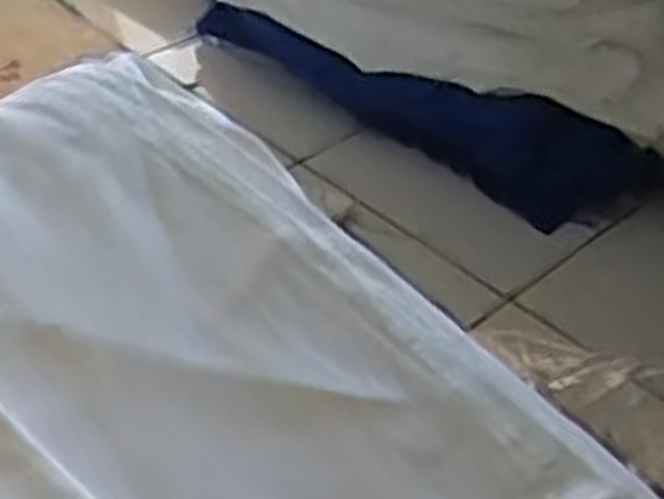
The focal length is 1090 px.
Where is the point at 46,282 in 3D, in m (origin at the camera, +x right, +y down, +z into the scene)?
(-0.145, 0.017, 0.547)

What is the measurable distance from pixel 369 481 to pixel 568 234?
85.9 centimetres

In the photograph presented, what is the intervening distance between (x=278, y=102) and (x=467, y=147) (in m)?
0.315

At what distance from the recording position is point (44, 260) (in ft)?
1.825

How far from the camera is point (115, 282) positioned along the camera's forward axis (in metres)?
0.557

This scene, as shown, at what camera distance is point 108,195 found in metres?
0.596

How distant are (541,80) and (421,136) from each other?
178 millimetres

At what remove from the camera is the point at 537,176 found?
1.310 metres

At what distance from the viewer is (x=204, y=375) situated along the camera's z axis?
1.750ft

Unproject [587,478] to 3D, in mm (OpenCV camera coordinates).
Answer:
(117, 105, 537)

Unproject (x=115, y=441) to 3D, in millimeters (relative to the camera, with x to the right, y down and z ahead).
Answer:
(-99, 87, 499)

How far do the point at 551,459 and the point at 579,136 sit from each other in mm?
777

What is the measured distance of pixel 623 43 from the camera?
1165mm

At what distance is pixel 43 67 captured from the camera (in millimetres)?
1407

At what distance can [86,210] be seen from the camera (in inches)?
23.04

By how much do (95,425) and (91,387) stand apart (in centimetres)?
1.9

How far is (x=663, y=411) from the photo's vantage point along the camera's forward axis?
828 millimetres
